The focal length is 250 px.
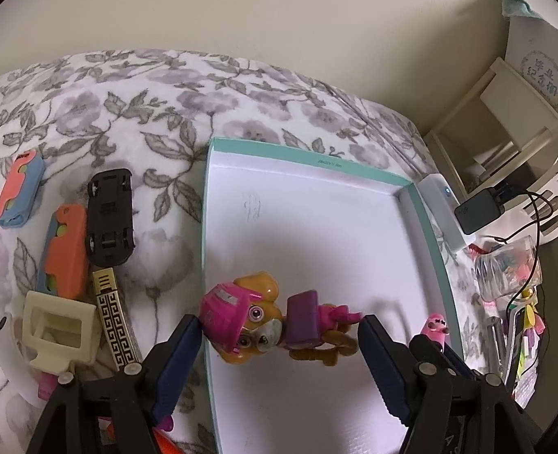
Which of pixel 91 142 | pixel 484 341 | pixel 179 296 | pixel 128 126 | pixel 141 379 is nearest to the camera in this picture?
pixel 141 379

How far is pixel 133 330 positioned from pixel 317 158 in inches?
8.11

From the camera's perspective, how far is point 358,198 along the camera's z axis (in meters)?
0.256

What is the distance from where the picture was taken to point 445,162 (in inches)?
17.44

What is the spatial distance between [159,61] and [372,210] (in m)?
0.353

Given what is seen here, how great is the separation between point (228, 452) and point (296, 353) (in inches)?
3.41

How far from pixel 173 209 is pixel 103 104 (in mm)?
176

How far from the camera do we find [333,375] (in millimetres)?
157

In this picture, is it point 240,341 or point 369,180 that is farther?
point 369,180

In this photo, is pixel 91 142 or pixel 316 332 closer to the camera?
pixel 316 332

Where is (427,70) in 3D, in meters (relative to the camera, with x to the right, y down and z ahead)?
(0.300, -0.330, 0.372)

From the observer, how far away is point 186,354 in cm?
8.6

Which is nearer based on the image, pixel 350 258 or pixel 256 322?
pixel 256 322

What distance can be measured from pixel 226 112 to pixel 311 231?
6.44 inches

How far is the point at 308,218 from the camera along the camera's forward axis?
0.218 metres

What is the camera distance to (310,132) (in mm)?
289

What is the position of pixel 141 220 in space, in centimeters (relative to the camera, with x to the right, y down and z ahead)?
(-10.3, -0.7, 16.8)

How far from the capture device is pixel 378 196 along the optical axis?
27.2 cm

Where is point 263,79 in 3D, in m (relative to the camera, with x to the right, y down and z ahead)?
(-0.022, -0.220, 0.325)

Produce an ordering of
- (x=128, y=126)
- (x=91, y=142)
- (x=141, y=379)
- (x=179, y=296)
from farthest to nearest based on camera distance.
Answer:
(x=128, y=126), (x=91, y=142), (x=179, y=296), (x=141, y=379)

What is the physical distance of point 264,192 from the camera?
0.708 feet

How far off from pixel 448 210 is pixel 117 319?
378mm

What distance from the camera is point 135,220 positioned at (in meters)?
0.167
